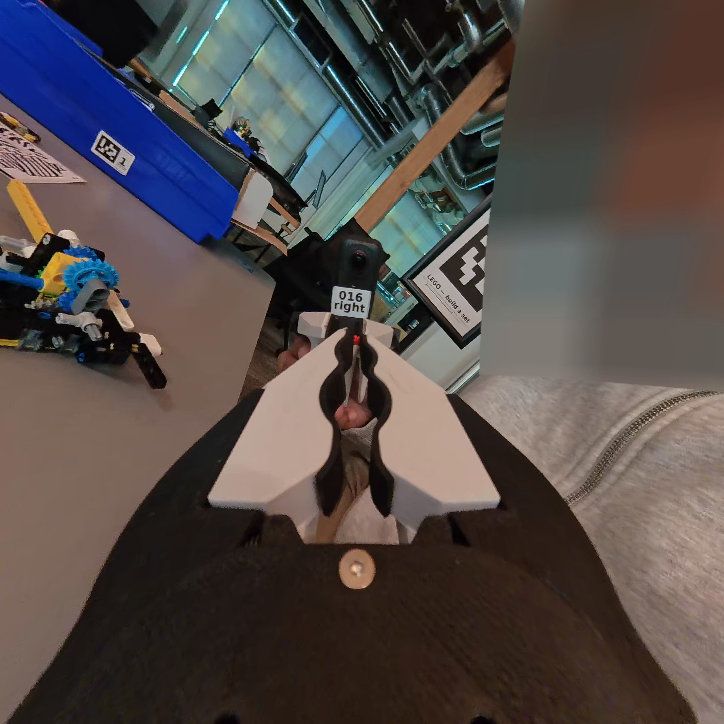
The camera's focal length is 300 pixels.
The surface at x=271, y=428 sits 82 millimetres from the camera.
The surface at x=310, y=54 appears at a camera distance of 4891 millimetres.
The z-distance from the camera to the surface at x=292, y=261 is 2365 millimetres.
From the lens, the surface at x=285, y=472 is about 70 millimetres away.
The distance separating the surface at x=92, y=17 and the surface at x=285, y=472 is roughly 2601 millimetres.
Between the surface at x=663, y=501 and the surface at x=504, y=652, the one that comes first in depth is the surface at x=504, y=652.
The surface at x=663, y=501 and the surface at x=504, y=652 are 191 millimetres apart.
